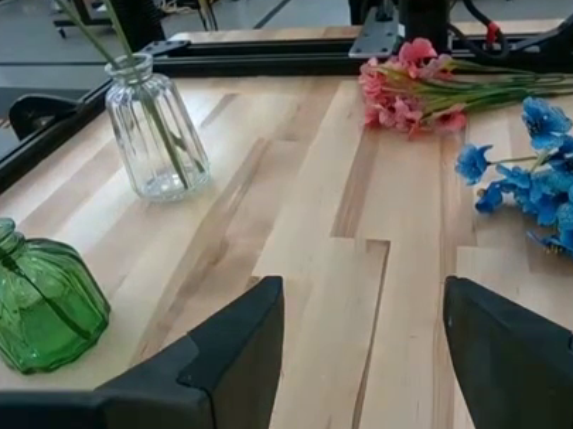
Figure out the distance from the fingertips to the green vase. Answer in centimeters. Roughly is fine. Close to 21 cm.
